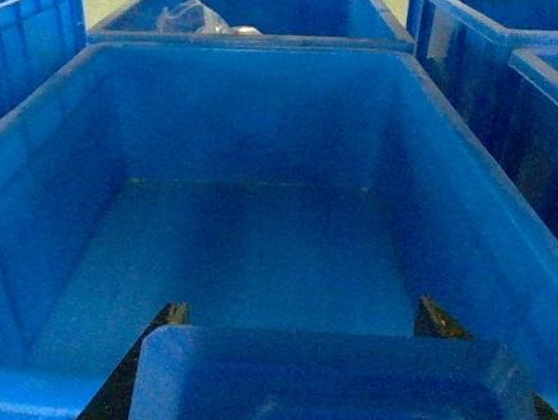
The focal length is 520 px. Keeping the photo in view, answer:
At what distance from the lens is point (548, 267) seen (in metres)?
0.23

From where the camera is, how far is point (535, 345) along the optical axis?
0.761 feet

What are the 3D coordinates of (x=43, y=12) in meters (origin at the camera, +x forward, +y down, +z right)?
(0.788, -0.311, -0.369)

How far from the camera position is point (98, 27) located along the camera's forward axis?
55.0cm

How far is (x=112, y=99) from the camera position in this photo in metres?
0.53

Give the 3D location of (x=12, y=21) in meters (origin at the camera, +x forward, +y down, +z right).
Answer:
(0.692, -0.261, -0.369)

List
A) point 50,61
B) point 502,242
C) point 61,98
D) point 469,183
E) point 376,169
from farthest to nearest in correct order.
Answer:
1. point 50,61
2. point 376,169
3. point 61,98
4. point 469,183
5. point 502,242

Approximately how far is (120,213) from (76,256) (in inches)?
3.39

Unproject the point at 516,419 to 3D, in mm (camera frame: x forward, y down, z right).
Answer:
(62, 25, 28)

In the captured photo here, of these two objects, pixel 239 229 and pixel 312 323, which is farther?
pixel 239 229

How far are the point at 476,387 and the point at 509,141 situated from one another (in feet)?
1.73

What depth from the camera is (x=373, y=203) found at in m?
0.56

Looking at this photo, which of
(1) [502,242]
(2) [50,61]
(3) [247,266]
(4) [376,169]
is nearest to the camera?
(1) [502,242]

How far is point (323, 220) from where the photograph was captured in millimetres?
531

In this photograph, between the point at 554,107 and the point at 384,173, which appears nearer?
the point at 554,107

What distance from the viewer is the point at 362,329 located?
414mm

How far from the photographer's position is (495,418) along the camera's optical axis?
0.06 m

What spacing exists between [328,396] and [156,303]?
0.39 m

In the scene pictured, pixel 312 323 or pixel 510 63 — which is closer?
pixel 312 323

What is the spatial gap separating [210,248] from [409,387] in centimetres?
43.7

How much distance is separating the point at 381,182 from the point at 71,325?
333 millimetres

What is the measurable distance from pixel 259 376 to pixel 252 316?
0.37 metres

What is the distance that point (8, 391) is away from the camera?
0.16 meters
